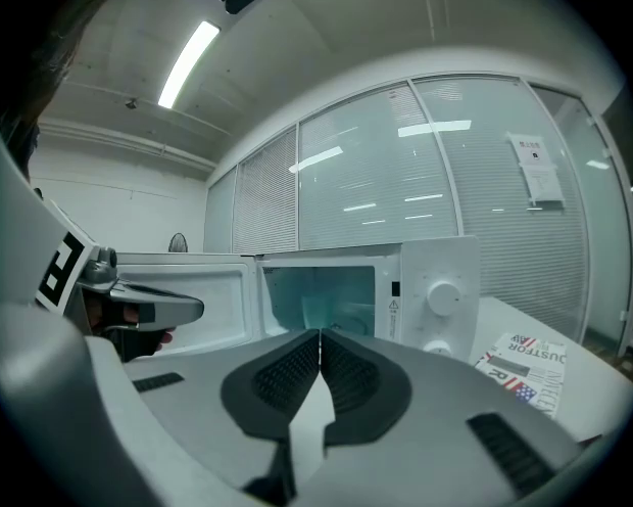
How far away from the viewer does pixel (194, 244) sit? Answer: Around 91.3 inches
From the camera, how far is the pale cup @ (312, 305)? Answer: Around 13.1 inches
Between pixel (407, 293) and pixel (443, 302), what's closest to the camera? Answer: Pixel (443, 302)
